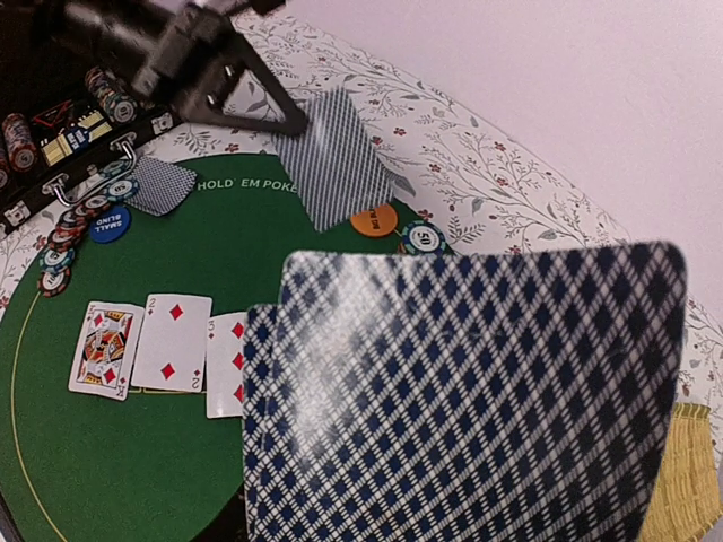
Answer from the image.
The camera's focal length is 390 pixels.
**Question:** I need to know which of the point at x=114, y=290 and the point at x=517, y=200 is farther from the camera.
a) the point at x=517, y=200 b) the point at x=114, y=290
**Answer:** a) the point at x=517, y=200

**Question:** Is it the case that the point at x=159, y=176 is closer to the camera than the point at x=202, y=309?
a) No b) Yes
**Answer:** a) No

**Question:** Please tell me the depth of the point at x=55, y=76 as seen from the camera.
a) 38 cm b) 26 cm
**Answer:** a) 38 cm

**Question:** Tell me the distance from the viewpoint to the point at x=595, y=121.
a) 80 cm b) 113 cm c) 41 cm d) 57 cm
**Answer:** c) 41 cm

